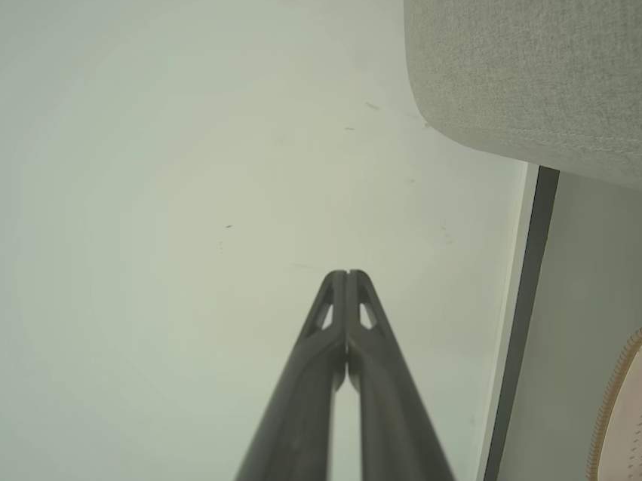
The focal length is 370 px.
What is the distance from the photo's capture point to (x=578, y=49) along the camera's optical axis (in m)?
0.160

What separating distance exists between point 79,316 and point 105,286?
0.083 m

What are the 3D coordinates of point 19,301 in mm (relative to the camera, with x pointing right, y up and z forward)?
(-532, -108, 676)

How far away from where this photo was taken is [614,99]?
0.151 meters

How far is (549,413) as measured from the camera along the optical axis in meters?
0.667

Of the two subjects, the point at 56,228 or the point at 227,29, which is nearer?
the point at 227,29

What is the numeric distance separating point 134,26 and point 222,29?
117mm

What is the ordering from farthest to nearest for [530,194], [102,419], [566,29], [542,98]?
[102,419]
[530,194]
[542,98]
[566,29]

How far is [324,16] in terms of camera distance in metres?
0.546

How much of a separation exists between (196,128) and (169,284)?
28.0 centimetres

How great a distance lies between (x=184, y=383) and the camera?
0.765 meters

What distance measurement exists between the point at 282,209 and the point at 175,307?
278 mm

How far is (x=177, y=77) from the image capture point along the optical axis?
569mm

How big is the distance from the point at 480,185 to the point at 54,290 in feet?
2.544

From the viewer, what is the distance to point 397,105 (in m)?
0.588

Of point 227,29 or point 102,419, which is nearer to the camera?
point 227,29

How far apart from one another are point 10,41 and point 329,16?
437mm

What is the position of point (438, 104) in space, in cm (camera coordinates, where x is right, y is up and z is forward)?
(11.6, 13.4, 36.0)

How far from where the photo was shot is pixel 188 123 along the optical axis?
592mm

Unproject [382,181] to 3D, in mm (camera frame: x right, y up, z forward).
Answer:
(107, 101, 631)

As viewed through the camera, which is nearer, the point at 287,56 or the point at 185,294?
the point at 287,56

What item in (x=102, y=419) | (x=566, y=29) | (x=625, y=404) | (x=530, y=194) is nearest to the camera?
(x=566, y=29)

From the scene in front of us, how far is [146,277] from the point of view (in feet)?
2.223
